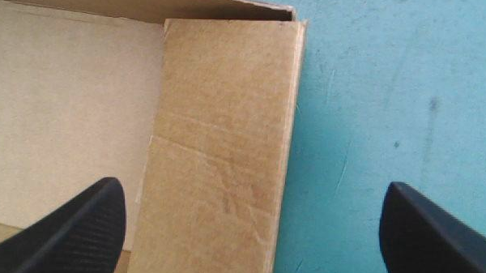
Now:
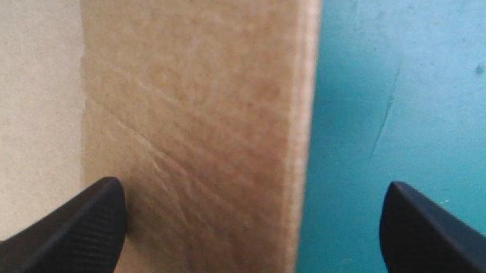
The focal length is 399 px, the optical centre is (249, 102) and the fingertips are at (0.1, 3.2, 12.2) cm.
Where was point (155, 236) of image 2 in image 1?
[202, 202]
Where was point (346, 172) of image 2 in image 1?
[318, 204]
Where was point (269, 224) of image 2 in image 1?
[273, 174]
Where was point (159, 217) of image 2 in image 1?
[206, 191]
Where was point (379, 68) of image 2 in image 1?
[338, 139]
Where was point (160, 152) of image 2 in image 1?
[212, 156]
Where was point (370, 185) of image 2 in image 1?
[333, 213]
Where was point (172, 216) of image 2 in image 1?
[216, 188]
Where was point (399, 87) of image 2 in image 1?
[350, 151]
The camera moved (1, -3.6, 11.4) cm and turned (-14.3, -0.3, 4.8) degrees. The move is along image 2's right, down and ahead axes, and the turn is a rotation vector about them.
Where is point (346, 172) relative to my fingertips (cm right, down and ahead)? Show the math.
Match in image 1: (318, 204)
Lens distortion: small
Corrected for the turn = (318, 204) rotated by (14.3, 0.3, -4.8) degrees = (322, 96)
Shift in y = 96 - 172 = -76 px
Pixels from centre = 96 - 102 = -6 px
Depth = (focal length * move down - pixels from centre * move ahead) / shift = (399 * (-3.6) - (-6) * 11.4) / (-76) = (-1436.4 - (-68.4)) / (-76) = -1368 / (-76) = 18.0 cm
Right of the camera = (x - centre x) * depth / focal length = (346 - 249) * 18.0 / 399 = 4.4 cm
Down from the camera = (y - centre y) * depth / focal length = (172 - 102) * 18.0 / 399 = 3.2 cm
Offset = (right, down, depth) - fingertips = (4.4, 3.2, 18.0) - (0.1, 3.2, 12.2) = (4.3, 0.0, 5.8) cm
Would closing now pinch that exact spot? no
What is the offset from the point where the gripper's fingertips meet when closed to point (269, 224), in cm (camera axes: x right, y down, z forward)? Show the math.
Match in image 1: (273, 174)
Lens distortion: small
Corrected for the turn = (273, 174) rotated by (14.3, 0.3, -4.8) degrees = (276, 71)
Shift in y = 71 - 224 = -153 px
Pixels from centre = 71 - 102 = -31 px
Depth = (focal length * move down - pixels from centre * move ahead) / shift = (399 * (-3.6) - (-31) * 11.4) / (-153) = (-1436.4 - (-353.4)) / (-153) = -1083 / (-153) = 7.1 cm
Right of the camera = (x - centre x) * depth / focal length = (269 - 249) * 7.1 / 399 = 0.4 cm
Down from the camera = (y - centre y) * depth / focal length = (224 - 102) * 7.1 / 399 = 2.2 cm
Offset = (right, down, depth) - fingertips = (0.4, 2.2, 7.1) - (0.1, 3.2, 12.2) = (0.3, -1.0, -5.1) cm
Would closing now pinch that exact spot? no
